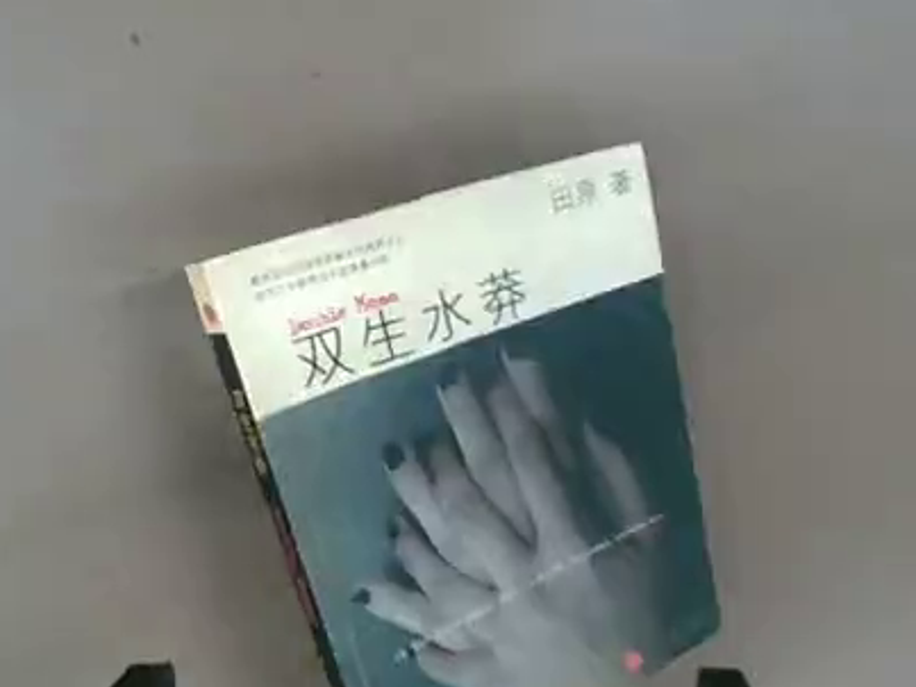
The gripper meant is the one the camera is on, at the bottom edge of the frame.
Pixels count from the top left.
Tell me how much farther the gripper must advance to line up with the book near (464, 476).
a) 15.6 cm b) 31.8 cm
a
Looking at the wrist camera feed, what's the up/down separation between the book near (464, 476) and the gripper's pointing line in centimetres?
0.2 cm up
